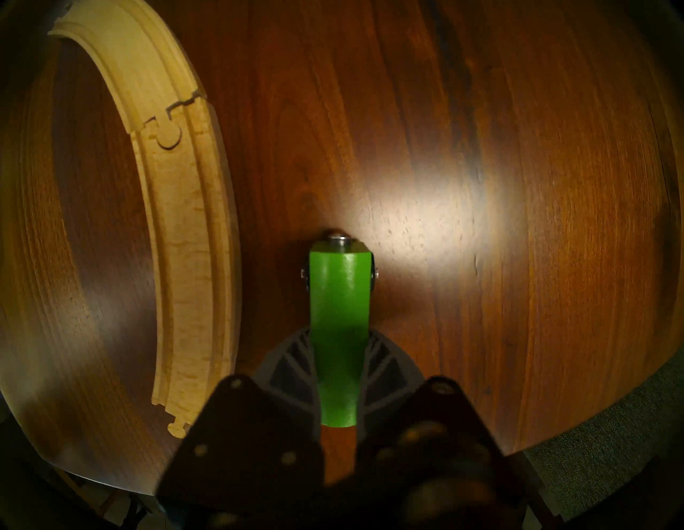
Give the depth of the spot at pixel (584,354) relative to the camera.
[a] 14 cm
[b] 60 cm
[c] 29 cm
[a]
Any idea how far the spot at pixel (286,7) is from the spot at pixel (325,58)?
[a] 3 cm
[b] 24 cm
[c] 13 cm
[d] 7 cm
[a]
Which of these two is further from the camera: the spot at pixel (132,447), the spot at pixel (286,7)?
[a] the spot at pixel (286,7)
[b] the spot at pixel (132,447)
[b]
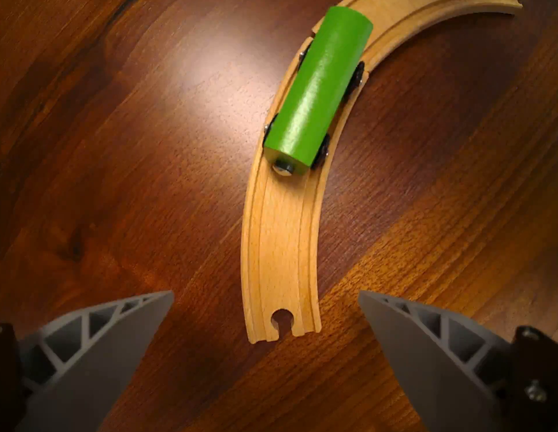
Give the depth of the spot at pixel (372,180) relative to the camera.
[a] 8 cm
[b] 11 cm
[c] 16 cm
[c]
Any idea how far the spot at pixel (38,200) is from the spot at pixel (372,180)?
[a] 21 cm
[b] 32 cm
[a]
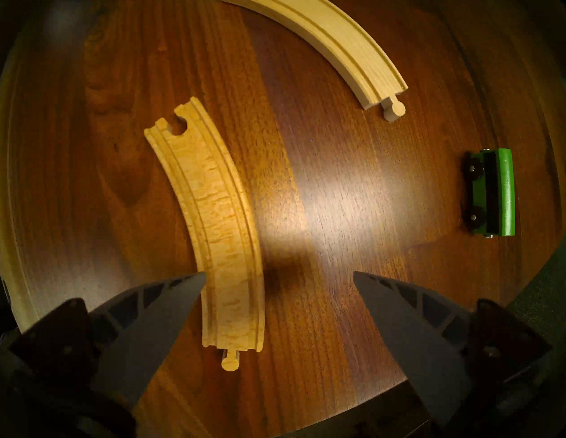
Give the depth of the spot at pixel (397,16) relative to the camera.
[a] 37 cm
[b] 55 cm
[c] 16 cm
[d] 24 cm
[c]
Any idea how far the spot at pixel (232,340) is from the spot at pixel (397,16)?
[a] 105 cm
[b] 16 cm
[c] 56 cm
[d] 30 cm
[d]
